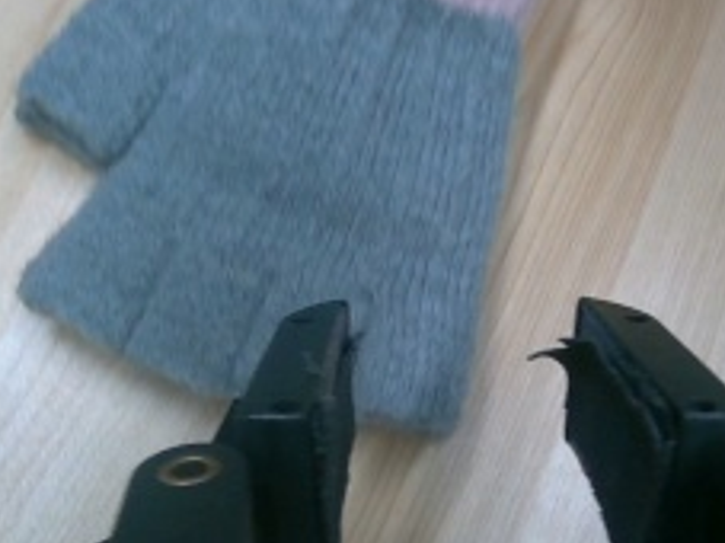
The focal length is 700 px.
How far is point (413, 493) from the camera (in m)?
0.15
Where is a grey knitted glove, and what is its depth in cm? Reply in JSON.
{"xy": [298, 186], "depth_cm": 15.0}
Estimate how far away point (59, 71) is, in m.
0.16
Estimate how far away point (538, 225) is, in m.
0.17
